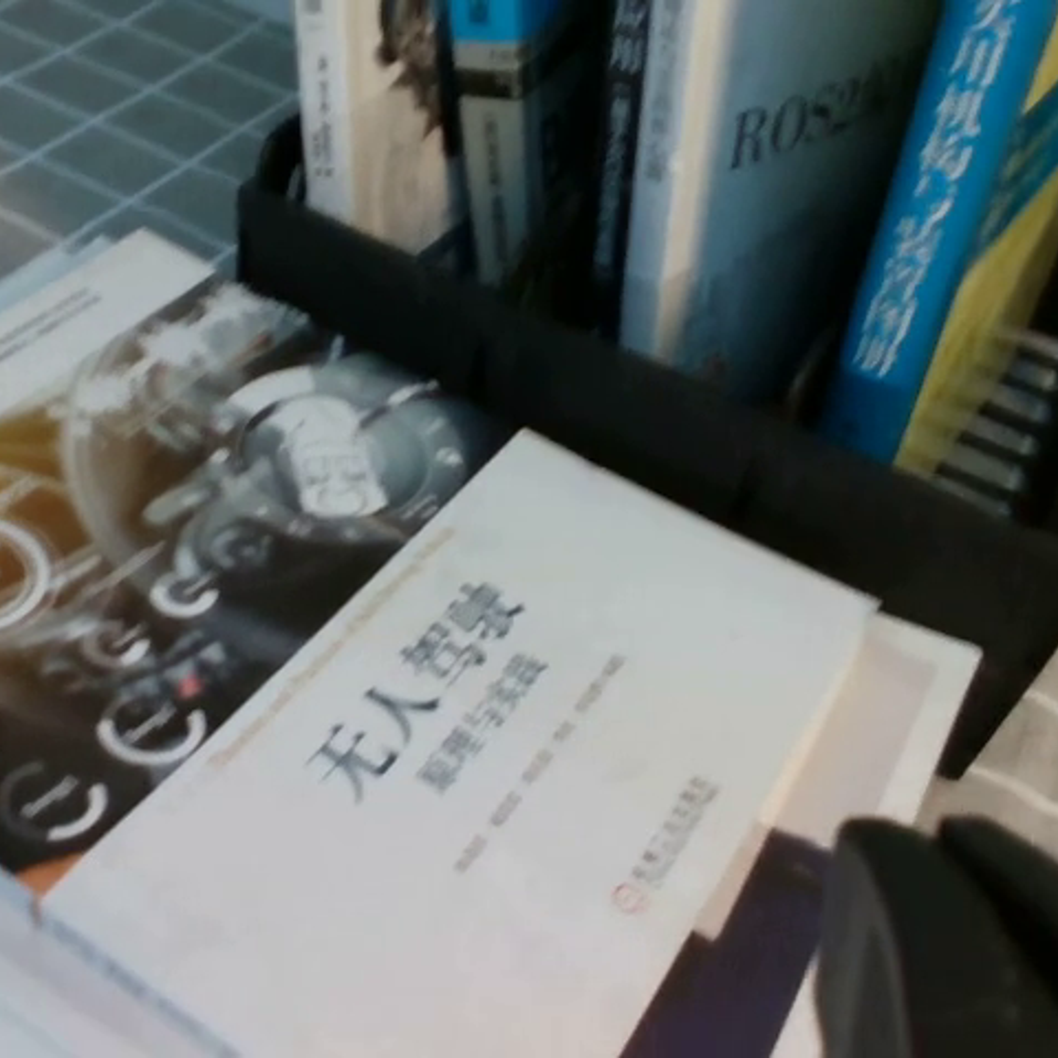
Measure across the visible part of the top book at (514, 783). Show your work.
Physical size ≈ 10.8 cm
Opposite edges: (344, 609), (678, 951)
Size in pixels = √((678 − 344)² + (951 − 609)²) = 478 px
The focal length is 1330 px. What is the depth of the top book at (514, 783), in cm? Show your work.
Depth = focal length × physical size / size in pixels = 1330 × 10.8 / 478 = 30.1 cm
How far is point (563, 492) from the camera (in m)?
0.36
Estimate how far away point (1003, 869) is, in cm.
10.3
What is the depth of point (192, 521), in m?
0.34
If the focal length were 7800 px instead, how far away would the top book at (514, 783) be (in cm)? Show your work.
Depth = focal length × physical size / size in pixels = 7800 × 10.8 / 478 = 176.2 cm
